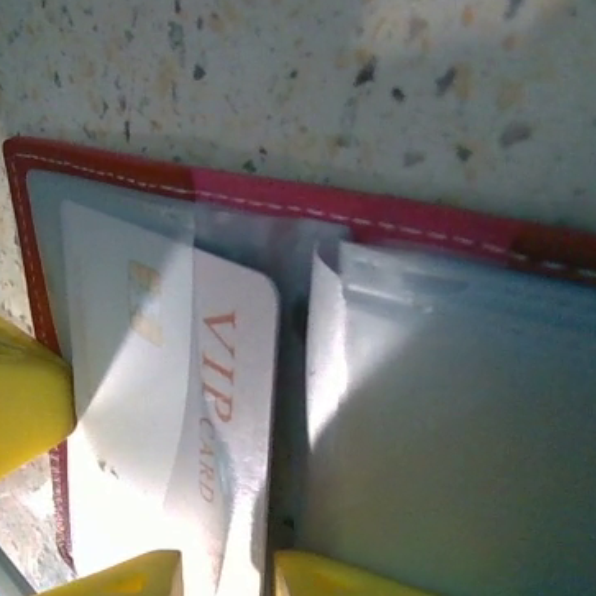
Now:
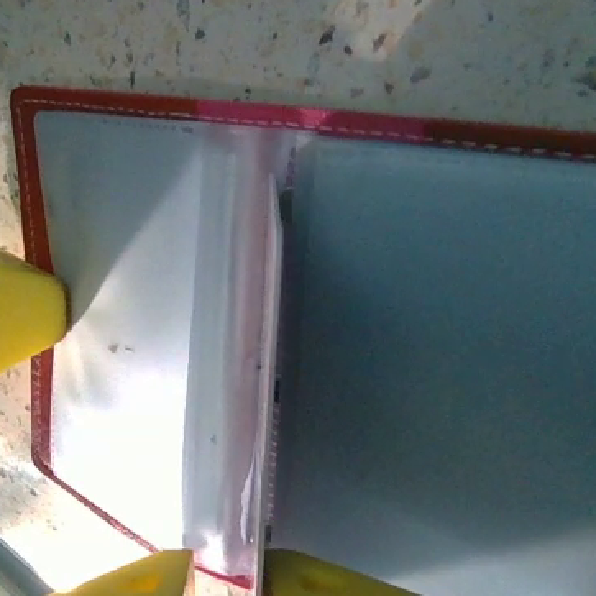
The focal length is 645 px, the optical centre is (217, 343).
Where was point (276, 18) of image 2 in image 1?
[294, 48]
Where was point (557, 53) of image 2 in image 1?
out of view
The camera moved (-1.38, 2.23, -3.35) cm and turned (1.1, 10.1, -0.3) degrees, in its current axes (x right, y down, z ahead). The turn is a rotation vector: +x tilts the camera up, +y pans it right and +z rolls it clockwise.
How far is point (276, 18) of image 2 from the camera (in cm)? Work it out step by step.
Match in image 1: (294, 48)
Lens distortion: small
Without the rotation = (294, 48) rotated by (-1.1, -10.1, 0.3) degrees = (181, 65)
Parallax in x = 181 - 276 = -95 px
Pixels from centre = 181 - 217 = -36 px
Depth = (focal length * move right - pixels from centre * move ahead) / parallax = (645 * (-1.38) - (-36) * (-3.35)) / (-95) = (-890.1 - 120.6) / (-95) = -1010.7 / (-95) = 10.6 cm
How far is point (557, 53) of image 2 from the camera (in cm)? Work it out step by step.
Match in image 1: out of view, so can't triangulate
Estimated depth: about 8.3 cm
